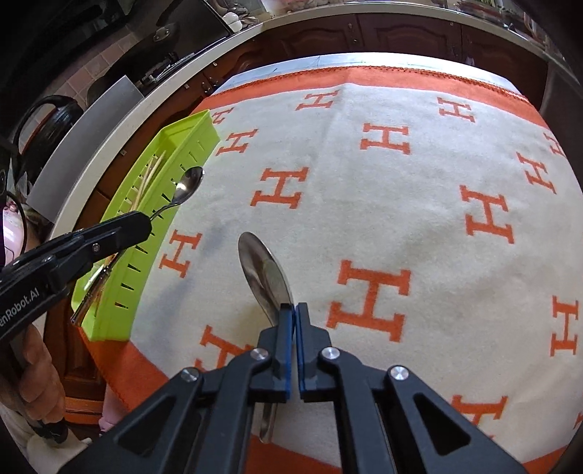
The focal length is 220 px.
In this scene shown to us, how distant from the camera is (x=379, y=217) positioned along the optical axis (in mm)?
146

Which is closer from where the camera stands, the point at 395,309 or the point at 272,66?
the point at 395,309

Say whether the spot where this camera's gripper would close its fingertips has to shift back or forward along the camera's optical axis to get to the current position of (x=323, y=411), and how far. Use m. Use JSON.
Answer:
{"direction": "back", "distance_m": 0.025}

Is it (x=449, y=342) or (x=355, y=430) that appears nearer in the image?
(x=355, y=430)

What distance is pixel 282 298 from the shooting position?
115 mm

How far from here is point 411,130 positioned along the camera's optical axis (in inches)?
6.68

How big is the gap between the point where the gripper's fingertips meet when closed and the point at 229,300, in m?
0.054

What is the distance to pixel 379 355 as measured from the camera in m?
0.110

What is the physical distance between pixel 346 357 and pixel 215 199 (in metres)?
0.189

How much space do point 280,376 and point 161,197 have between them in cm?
21.3

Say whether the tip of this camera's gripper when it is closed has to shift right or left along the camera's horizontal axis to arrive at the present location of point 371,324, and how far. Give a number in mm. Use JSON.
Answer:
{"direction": "right", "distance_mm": 45}

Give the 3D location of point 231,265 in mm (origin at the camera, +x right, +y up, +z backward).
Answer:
(-47, -11, -168)

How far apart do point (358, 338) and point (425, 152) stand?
16.1 cm

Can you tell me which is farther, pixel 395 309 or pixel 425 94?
pixel 425 94

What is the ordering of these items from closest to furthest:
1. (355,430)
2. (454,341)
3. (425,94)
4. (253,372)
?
1. (355,430)
2. (253,372)
3. (454,341)
4. (425,94)

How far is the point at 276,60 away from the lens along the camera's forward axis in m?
0.647

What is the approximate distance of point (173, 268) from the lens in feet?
0.624

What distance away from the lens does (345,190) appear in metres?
0.164

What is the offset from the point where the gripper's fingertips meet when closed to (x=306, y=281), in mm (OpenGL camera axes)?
(8, 17, -14)

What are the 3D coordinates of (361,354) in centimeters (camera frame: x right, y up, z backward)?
(3.9, -5.9, -11.3)

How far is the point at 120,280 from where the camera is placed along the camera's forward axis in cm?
16.6

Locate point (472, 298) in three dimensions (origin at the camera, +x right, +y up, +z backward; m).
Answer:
(0.111, -0.029, -0.102)

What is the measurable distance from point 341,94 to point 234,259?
237mm

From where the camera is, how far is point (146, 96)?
35.4 cm

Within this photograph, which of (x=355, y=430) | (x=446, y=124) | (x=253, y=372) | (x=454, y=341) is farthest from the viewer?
(x=446, y=124)

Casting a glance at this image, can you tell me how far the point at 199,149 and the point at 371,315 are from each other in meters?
0.254

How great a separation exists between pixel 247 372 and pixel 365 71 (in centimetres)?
38.0
